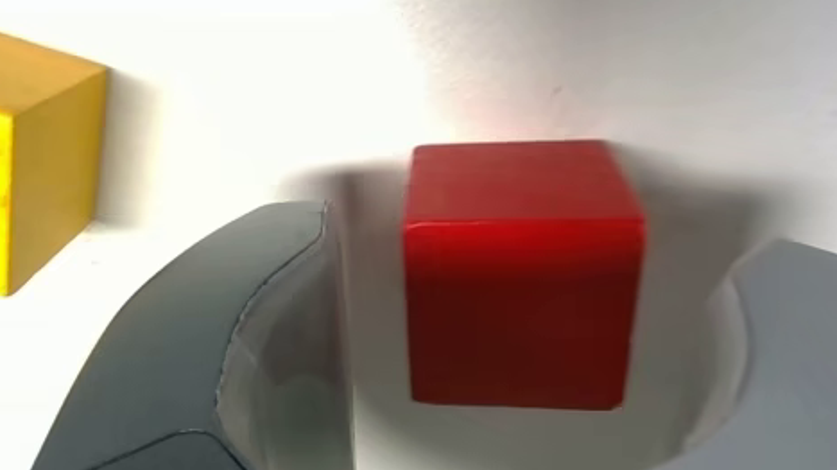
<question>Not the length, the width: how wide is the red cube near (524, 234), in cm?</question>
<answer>3.7 centimeters.</answer>
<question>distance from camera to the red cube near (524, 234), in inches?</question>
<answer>4.3 inches.</answer>
